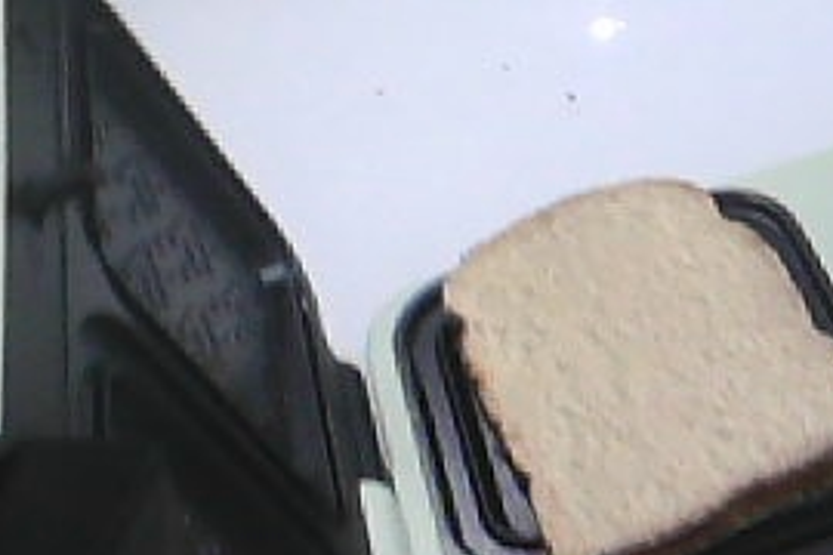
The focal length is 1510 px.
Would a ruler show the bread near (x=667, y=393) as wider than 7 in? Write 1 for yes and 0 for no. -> 0
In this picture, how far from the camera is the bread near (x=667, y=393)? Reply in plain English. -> 17.0 in, roughly.
